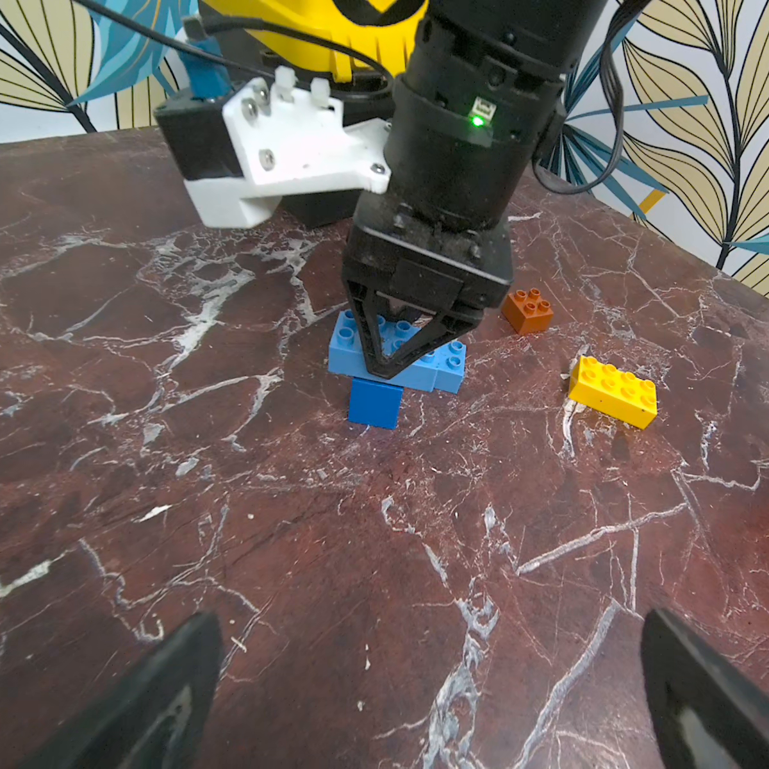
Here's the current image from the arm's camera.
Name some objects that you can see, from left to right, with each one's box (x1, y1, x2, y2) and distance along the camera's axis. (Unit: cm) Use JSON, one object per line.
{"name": "light blue toy brick", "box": [181, 37, 233, 99], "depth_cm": 16.4}
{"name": "yellow toy brick", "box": [569, 356, 657, 429], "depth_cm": 33.5}

